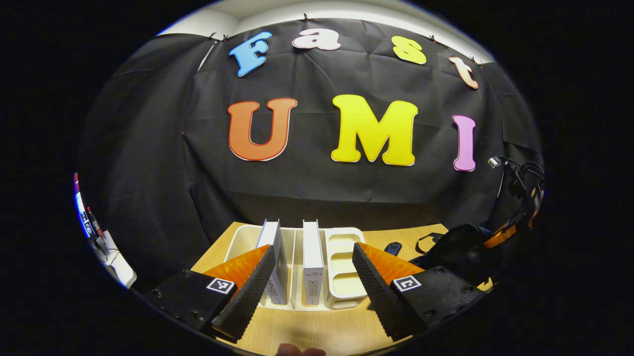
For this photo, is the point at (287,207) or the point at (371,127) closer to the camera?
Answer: the point at (371,127)
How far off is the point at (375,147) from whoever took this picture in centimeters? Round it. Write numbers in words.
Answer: fifty-four centimetres
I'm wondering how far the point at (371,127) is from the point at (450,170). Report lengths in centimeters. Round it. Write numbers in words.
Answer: forty-three centimetres
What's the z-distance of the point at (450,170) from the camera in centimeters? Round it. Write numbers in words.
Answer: fifty centimetres
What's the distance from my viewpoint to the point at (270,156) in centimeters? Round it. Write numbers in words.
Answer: fifty-seven centimetres
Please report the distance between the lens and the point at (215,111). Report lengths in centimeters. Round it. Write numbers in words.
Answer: fifty centimetres
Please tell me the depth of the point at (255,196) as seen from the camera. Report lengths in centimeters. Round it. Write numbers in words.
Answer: sixty-two centimetres
